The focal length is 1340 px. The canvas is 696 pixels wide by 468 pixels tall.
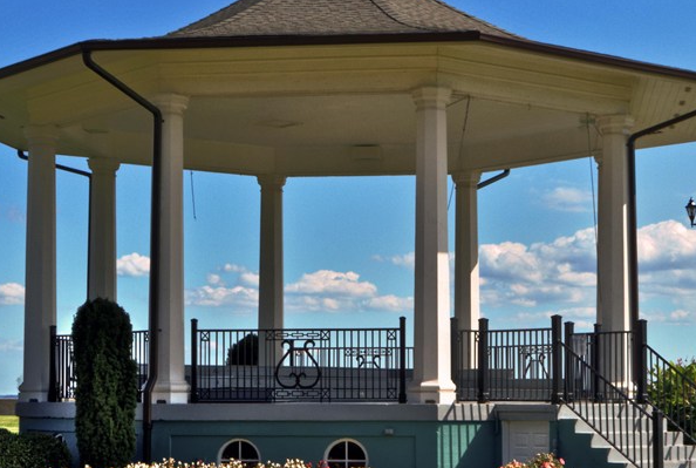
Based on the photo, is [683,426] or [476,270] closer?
[683,426]

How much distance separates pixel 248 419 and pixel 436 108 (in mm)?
4849

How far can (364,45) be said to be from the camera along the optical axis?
57.4 ft

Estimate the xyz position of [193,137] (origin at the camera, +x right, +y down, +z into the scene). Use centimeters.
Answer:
(-282, -176, 2476)

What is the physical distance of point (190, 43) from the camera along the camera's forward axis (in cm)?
1736

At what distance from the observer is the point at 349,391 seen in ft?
63.1

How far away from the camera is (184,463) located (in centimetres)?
1782

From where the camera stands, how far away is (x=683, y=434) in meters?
17.3

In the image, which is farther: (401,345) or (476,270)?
(476,270)

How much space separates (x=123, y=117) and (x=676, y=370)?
934 cm

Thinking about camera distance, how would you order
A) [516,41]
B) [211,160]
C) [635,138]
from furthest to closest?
[211,160] → [635,138] → [516,41]

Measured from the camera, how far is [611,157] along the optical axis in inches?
783

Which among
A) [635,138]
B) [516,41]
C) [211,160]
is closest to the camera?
[516,41]

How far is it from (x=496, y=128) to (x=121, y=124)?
6267 mm

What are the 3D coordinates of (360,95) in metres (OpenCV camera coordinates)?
(0.17, -1.89, 18.34)

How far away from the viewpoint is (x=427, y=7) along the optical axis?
20.2 m

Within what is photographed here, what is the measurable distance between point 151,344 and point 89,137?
5.54 meters

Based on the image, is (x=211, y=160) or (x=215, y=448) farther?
(x=211, y=160)

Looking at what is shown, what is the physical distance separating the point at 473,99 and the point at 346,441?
204 inches

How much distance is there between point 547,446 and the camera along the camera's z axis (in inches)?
685

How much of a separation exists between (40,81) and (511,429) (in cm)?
869

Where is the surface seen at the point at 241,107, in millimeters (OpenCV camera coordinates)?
(-1652, -1977, 21027)

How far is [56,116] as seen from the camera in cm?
2104
